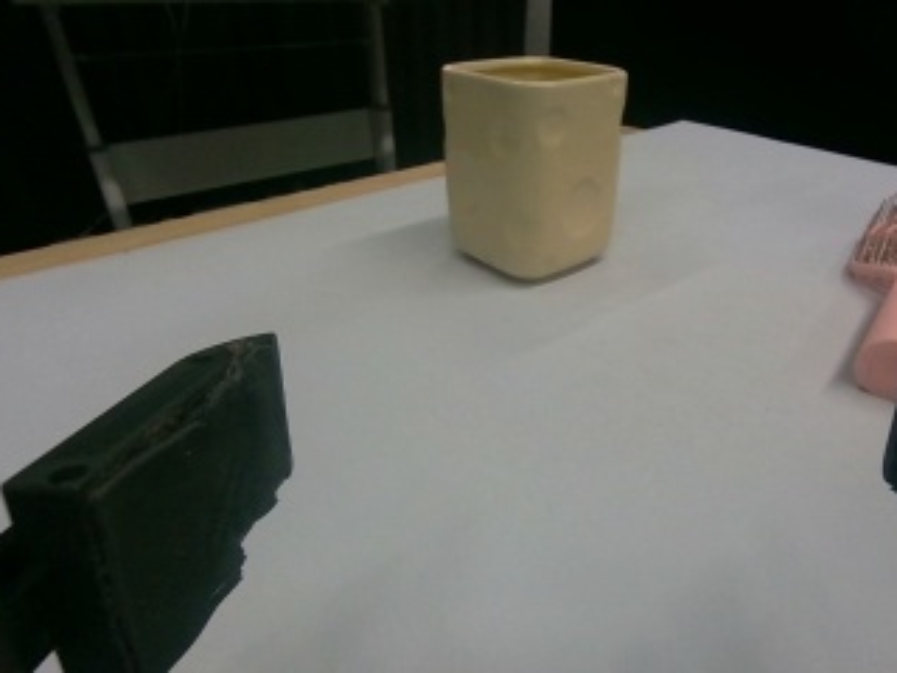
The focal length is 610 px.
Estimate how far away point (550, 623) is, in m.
0.173
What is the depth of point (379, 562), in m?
0.189
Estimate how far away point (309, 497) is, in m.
0.211
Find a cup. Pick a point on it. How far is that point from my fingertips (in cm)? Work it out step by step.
Where the fingertips would meet: pixel (581, 377), depth ≈ 11.4 cm
Cup: pixel (531, 105), depth ≈ 29.6 cm
Forward = object depth − fingertip depth = 29.6 − 11.4 = 18.2 cm
Right of the fingertips ≈ -0.9 cm
Down from the fingertips ≈ -12.0 cm
Straight-line distance = √(forward² + right² + down²) = √(18.2² + (-0.9)² + (-12.0)²) = 21.8 cm
